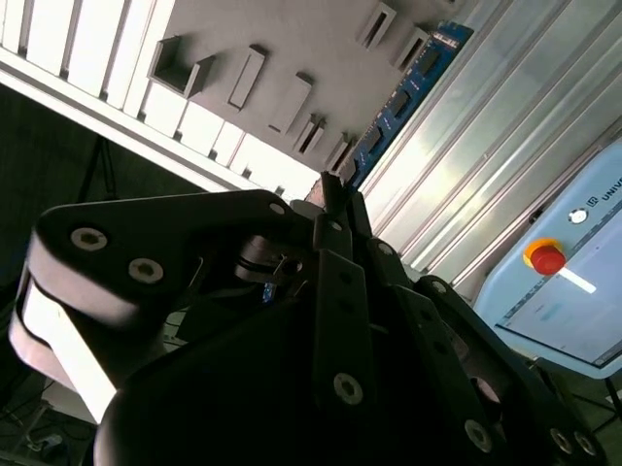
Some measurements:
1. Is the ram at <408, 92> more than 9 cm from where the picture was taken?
Yes.
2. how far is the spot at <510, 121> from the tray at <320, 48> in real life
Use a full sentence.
As the crow flies, the tray at <320, 48> to the spot at <510, 121> is 19.2 cm.
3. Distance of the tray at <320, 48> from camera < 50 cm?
Yes.
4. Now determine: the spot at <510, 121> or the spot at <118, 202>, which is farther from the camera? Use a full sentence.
Of the spot at <510, 121> and the spot at <118, 202>, the more distant from the viewpoint is the spot at <510, 121>.
